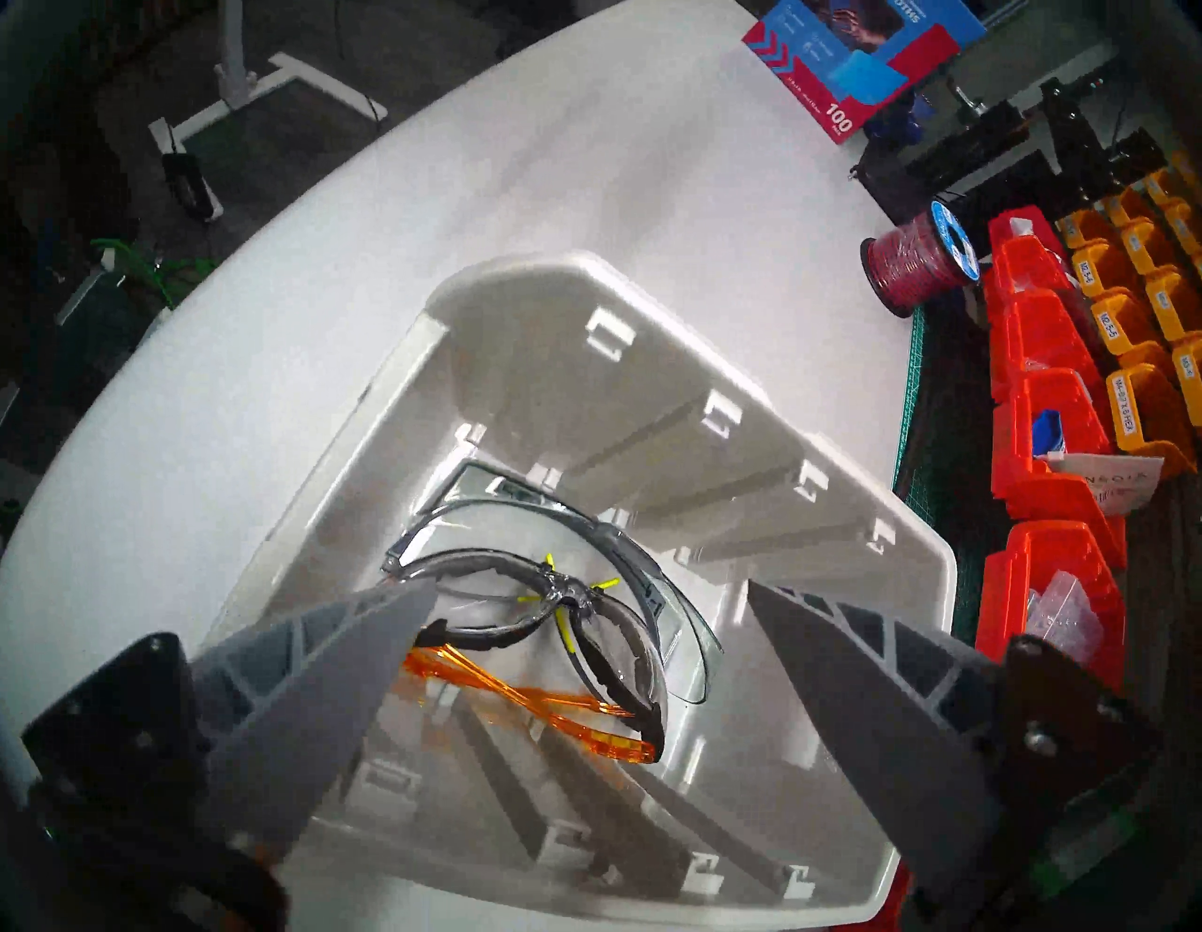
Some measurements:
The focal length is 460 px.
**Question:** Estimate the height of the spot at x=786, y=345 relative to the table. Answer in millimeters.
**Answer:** approximately 0 millimetres

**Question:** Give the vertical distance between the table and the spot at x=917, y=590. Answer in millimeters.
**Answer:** approximately 112 millimetres

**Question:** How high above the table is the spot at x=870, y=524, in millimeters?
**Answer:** approximately 115 millimetres

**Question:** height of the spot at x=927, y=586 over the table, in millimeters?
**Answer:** approximately 117 millimetres

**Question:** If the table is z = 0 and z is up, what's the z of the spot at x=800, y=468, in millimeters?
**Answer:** approximately 118 millimetres

